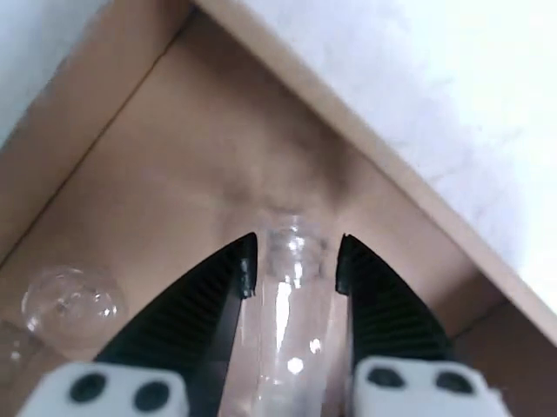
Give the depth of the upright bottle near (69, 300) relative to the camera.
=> The upright bottle near (69, 300) sits about 15.6 centimeters away.
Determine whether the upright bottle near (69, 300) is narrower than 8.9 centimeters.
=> yes
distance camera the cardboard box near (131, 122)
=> Roughly 13.5 centimeters.
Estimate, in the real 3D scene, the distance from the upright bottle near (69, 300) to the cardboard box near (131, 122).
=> They're about 7.7 centimeters apart.
